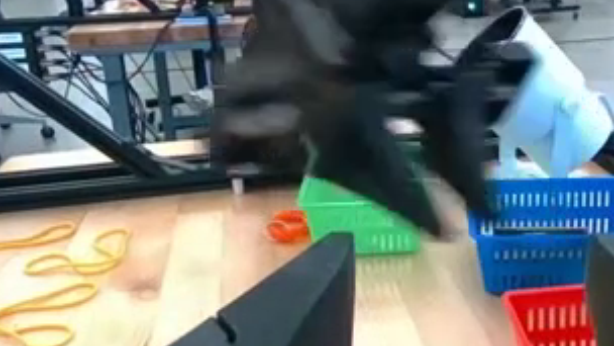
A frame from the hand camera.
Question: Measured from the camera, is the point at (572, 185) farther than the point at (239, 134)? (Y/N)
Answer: Y

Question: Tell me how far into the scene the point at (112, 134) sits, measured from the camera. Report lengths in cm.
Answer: Around 74.9cm

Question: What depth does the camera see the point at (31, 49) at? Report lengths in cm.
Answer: Around 201.3cm

